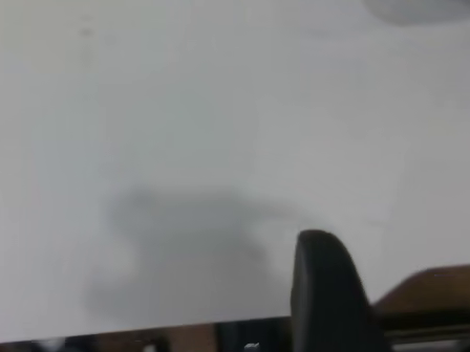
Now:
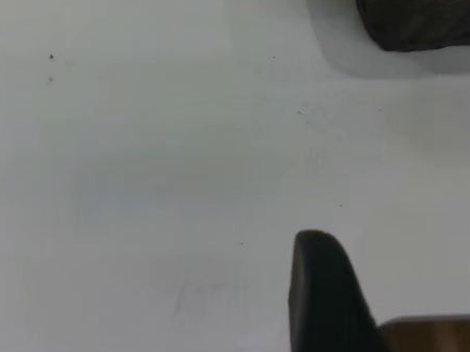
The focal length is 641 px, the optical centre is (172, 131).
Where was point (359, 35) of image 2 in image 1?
out of view
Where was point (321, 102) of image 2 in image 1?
[359, 53]
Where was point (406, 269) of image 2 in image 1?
[432, 219]
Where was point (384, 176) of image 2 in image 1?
[418, 130]
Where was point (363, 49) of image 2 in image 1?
out of view
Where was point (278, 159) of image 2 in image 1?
[315, 118]
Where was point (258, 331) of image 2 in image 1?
hidden
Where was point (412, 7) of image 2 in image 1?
out of view
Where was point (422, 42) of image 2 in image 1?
out of view
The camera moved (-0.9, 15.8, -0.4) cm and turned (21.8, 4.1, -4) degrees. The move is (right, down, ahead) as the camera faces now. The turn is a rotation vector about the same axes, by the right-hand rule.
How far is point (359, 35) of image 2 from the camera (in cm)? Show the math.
Same point in image 1: out of view, so can't triangulate
Estimated depth ≈ 51.0 cm
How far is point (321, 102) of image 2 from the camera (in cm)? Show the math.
Same point in image 1: (359, 53)
Lens distortion: small
With the camera's turn undone = (359, 53) rotated by (-21.8, -4.1, 4) degrees = (311, 312)
Disparity in y = 312 - 102 = 210 px
Pixels from centre = 312 - 131 = 181 px
Depth = (focal length × move down - pixels from centre × move ahead) / disparity = (641 × 15.8 - 181 × (-0.4)) / 210 = (10127.8 - (-72.4)) / 210 = 10200.2 / 210 = 48.6 cm
